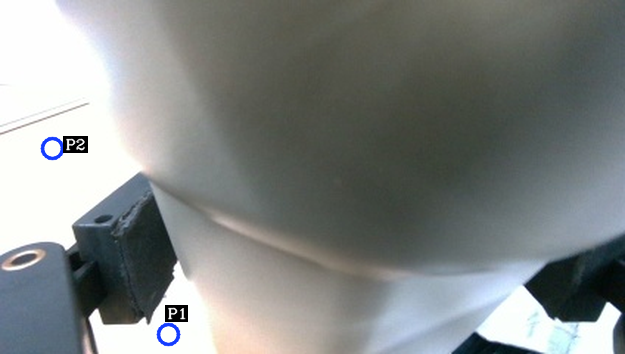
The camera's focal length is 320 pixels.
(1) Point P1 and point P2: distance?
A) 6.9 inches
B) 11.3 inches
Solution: A) 6.9 inches
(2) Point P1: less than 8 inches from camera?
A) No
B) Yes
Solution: B) Yes
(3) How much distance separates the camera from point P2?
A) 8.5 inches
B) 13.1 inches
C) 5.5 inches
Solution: A) 8.5 inches
